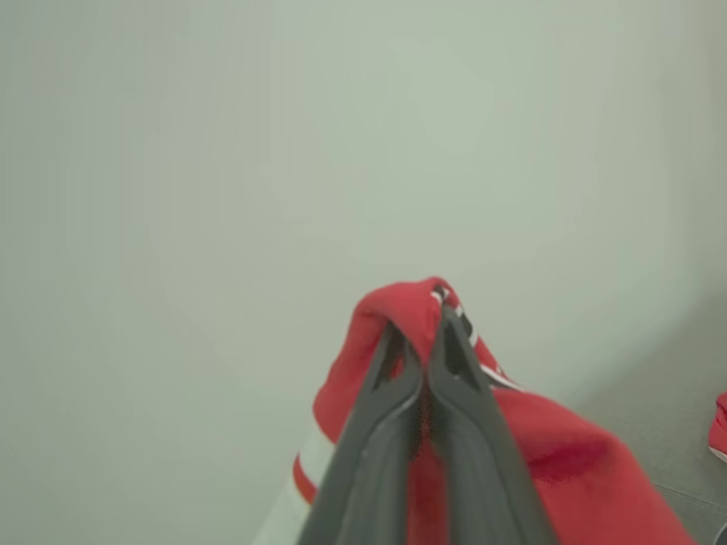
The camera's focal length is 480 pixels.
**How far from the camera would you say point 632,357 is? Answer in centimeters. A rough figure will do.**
102 cm

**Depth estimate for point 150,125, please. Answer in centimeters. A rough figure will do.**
66 cm

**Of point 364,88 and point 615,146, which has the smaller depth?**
point 364,88

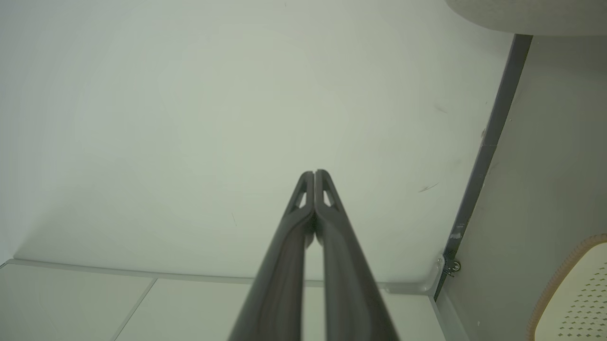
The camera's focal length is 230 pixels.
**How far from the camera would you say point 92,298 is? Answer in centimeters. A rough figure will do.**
97 cm

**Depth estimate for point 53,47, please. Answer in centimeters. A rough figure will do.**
61 cm

